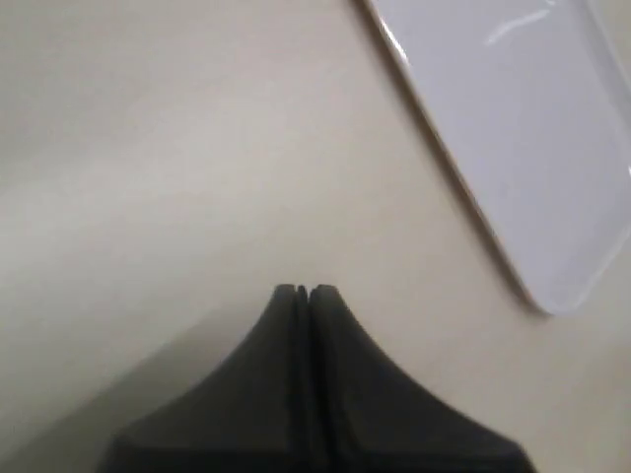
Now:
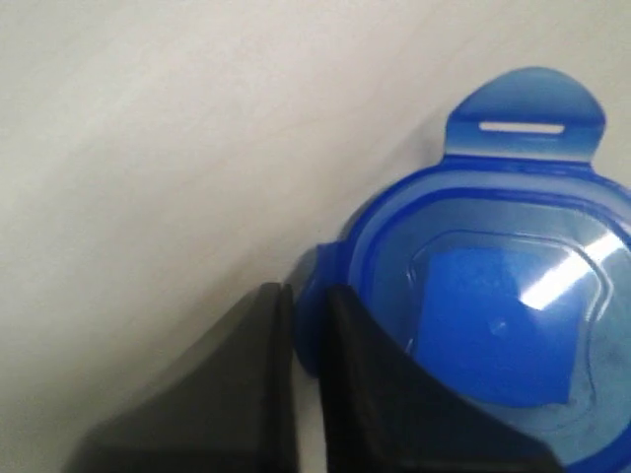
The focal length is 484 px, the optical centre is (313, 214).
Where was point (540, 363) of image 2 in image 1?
out of view
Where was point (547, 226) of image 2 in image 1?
out of view
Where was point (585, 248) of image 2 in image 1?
out of view
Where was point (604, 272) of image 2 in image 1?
out of view
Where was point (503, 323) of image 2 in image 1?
out of view
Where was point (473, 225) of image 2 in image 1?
out of view
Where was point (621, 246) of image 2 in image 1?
out of view
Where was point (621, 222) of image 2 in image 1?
out of view
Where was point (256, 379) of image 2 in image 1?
on the gripper
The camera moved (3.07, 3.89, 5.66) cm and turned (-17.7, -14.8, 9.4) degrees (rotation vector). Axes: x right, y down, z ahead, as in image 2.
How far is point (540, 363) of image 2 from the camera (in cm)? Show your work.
In image 1: out of view, so can't triangulate
Depth by eye ≈ 12.1 cm
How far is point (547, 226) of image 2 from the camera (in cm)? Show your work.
In image 1: out of view, so can't triangulate
Depth by eye ≈ 12.1 cm
